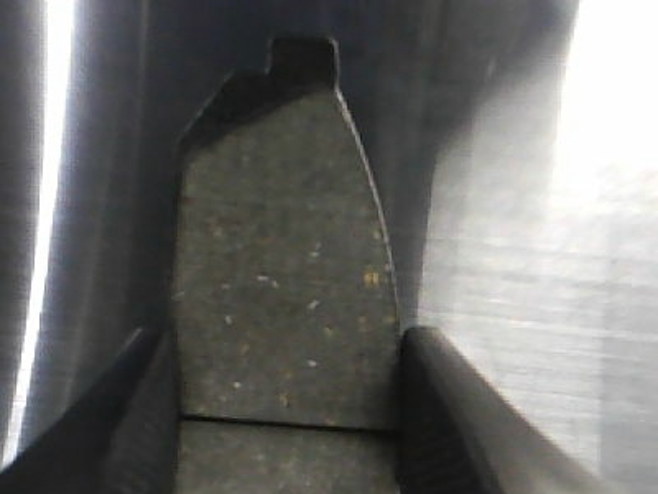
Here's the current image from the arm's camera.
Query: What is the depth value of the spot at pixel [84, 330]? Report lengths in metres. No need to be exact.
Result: Around 0.15 m.
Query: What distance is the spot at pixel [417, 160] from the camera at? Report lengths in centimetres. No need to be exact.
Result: Around 15 cm.
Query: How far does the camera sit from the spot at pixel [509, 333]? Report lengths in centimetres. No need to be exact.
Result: Around 16 cm.
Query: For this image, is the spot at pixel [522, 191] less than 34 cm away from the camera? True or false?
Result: True.
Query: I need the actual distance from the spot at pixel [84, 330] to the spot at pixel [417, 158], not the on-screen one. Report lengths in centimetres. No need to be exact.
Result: Around 7 cm.
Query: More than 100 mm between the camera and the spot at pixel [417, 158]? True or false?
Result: True.
